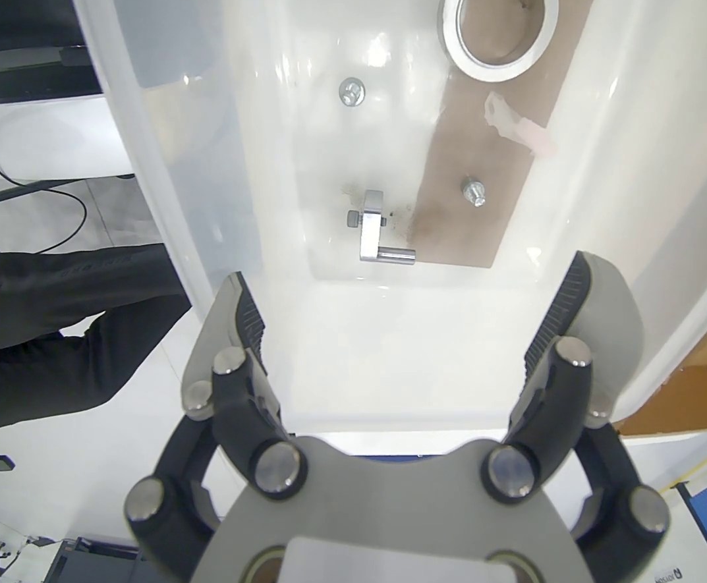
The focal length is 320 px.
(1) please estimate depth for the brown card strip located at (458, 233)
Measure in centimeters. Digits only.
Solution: 19.5
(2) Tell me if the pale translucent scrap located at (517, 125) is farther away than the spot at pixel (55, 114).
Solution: no
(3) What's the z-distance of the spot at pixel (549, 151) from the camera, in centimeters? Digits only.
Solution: 15.7
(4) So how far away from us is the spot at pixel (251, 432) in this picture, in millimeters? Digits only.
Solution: 76
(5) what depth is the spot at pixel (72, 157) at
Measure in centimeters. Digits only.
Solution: 51.6
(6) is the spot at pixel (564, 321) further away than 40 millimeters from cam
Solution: yes
